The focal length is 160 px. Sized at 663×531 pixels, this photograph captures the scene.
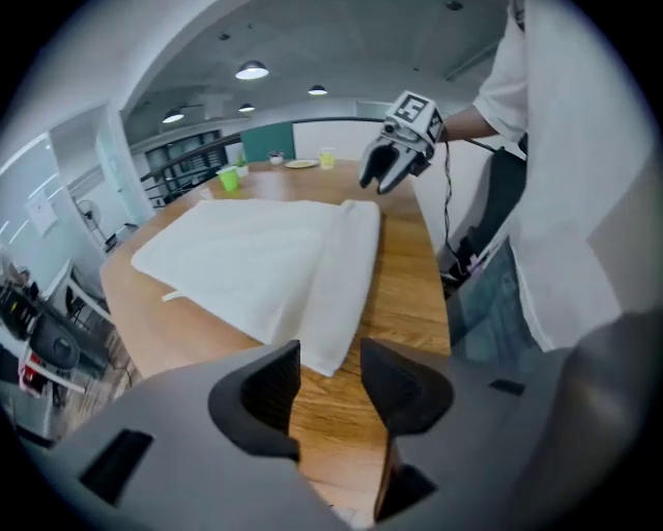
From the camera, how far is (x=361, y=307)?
0.178 m

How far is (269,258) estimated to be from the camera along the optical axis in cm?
23.2

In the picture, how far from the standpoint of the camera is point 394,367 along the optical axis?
61 mm

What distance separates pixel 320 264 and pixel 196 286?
0.652 ft

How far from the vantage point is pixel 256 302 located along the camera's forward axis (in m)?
0.182

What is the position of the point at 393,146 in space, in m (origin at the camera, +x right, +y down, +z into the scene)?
(0.119, -0.222, 0.242)

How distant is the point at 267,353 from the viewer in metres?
0.074

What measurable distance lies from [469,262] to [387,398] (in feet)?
2.645

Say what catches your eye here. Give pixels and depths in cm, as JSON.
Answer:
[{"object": "towel", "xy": [260, 259], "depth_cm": 23.2}]

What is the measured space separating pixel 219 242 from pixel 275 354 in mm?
290

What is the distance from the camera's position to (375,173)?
0.948ft

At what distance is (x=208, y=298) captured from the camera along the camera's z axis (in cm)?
18.4

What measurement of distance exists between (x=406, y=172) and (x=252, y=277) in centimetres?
31.4

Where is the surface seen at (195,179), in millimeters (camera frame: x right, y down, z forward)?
(-4655, -2903, 3981)

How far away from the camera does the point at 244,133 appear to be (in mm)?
784

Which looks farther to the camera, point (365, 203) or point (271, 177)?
point (271, 177)

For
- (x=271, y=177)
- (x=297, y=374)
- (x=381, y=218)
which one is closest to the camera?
(x=297, y=374)
